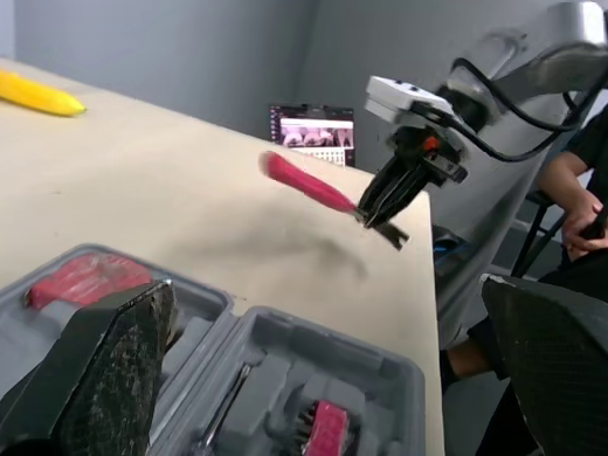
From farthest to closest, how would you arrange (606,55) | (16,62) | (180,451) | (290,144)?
(290,144), (16,62), (606,55), (180,451)

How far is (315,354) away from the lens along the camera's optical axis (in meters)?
0.277

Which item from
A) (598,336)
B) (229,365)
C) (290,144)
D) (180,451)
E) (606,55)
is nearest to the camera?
(598,336)

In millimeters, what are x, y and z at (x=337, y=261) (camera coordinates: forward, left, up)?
(422, -31, -31)

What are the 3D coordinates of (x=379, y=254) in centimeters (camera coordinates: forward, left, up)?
(45.8, -7.5, -2.7)

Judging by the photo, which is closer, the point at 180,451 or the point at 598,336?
the point at 598,336

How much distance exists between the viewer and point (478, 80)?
1.220 feet

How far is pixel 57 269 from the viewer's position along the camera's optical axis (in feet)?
0.912

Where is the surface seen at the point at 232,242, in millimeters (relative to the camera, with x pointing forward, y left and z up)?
(405, 63, -14)

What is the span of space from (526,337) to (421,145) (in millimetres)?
288

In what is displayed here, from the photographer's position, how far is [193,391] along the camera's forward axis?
0.219m

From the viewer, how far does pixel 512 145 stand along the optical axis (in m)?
0.419

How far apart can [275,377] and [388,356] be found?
0.244 ft

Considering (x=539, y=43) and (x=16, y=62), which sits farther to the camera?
(x=16, y=62)

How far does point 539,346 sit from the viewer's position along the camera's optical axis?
0.267 ft

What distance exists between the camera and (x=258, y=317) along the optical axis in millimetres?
285

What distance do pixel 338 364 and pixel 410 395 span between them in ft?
0.149

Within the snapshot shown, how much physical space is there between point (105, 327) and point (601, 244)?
1065mm

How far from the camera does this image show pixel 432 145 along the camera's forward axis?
35.4 cm

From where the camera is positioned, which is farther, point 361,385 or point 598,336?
point 361,385

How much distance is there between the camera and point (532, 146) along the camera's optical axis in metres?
0.420
